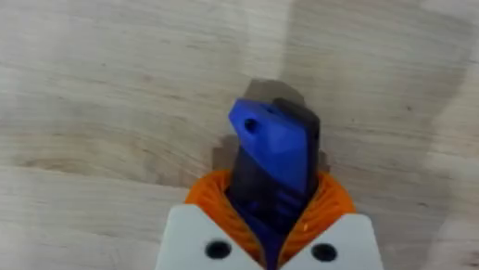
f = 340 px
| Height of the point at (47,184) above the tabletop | 0 mm |
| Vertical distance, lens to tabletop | 174 mm |
